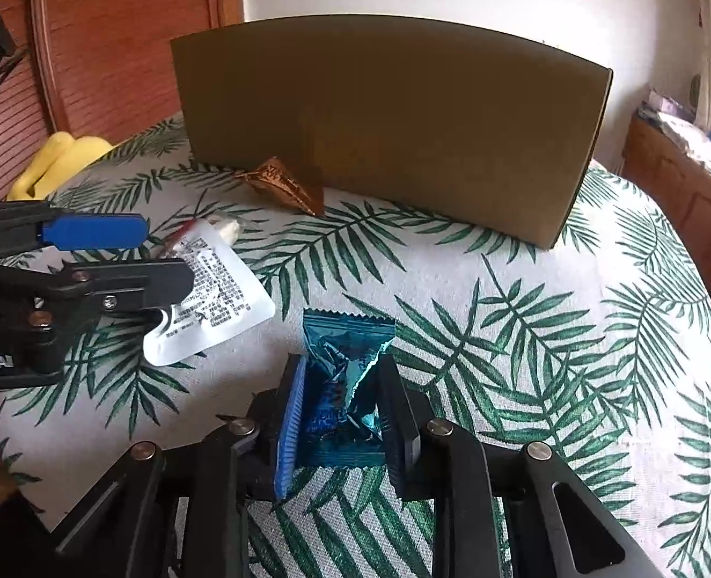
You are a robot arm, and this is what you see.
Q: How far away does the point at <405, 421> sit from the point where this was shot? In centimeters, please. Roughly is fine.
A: 8 cm
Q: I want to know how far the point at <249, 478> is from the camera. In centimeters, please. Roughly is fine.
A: 6 cm
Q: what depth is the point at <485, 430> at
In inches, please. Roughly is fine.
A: 4 in
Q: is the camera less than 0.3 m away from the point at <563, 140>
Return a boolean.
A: True
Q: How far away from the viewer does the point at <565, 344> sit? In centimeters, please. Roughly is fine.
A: 14 cm
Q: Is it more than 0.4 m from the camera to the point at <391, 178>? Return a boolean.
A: False
